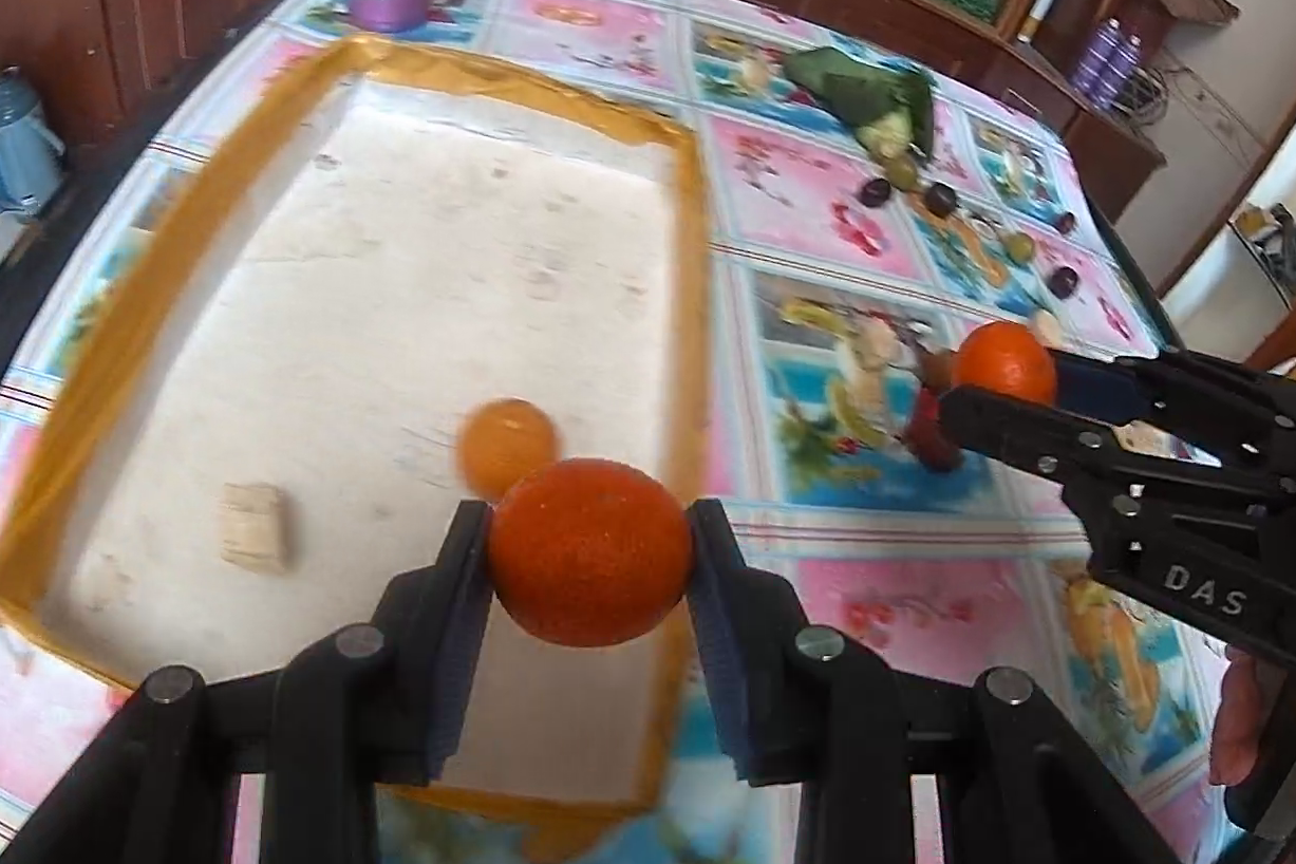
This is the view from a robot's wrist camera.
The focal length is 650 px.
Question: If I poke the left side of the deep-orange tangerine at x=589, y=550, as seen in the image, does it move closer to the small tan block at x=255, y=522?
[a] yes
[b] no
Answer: b

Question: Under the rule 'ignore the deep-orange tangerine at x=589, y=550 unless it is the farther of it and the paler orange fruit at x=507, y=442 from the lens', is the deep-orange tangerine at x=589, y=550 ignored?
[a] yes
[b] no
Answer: a

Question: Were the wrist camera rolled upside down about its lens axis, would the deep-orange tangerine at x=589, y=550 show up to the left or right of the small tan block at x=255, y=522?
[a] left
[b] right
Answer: a

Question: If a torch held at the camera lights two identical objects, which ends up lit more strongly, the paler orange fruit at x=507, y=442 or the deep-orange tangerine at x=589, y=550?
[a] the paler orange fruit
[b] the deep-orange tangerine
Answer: b

